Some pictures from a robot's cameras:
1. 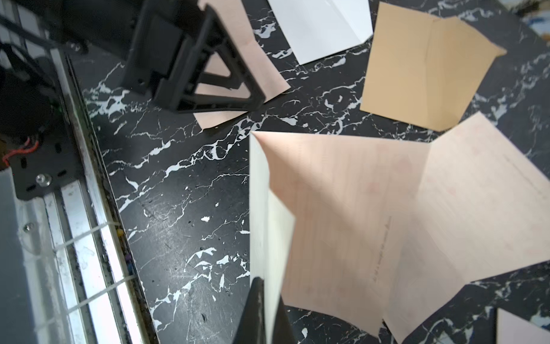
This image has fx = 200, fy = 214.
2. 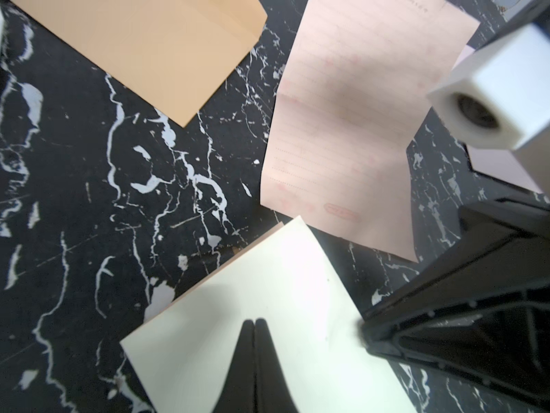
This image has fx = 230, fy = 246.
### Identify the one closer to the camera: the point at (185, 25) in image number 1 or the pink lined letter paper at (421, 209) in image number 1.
The point at (185, 25) in image number 1

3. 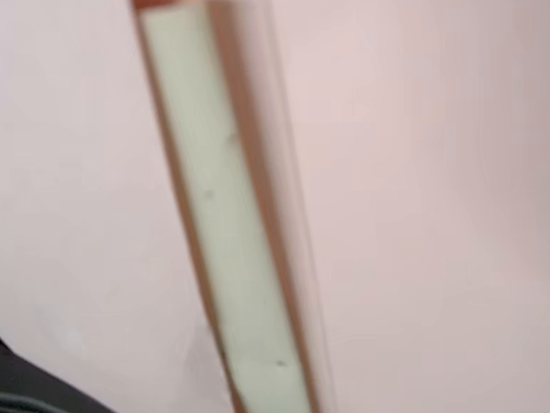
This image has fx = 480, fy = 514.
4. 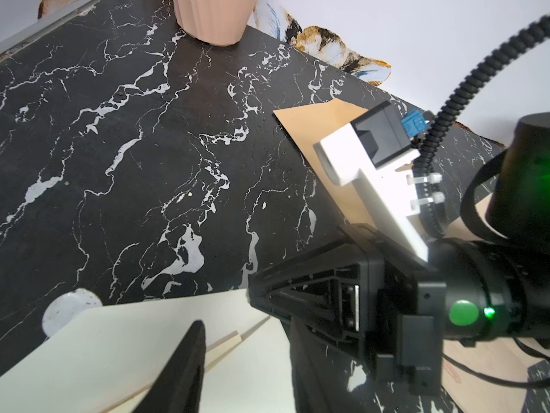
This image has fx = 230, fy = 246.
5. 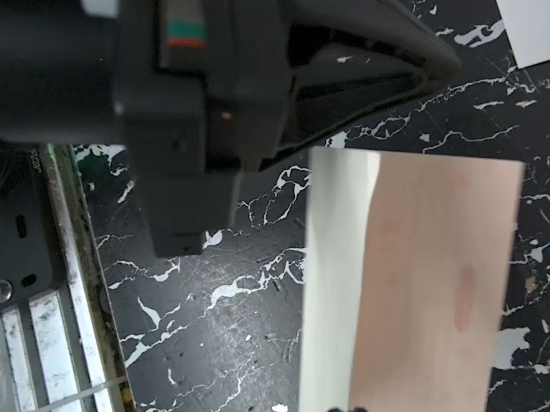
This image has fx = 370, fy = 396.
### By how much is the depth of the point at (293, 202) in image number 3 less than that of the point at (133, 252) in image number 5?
0.215 m

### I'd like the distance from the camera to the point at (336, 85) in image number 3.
0.042 m

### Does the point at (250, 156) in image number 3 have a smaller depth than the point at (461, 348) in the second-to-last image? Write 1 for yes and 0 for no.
1

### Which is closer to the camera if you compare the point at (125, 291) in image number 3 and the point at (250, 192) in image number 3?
The point at (250, 192) in image number 3

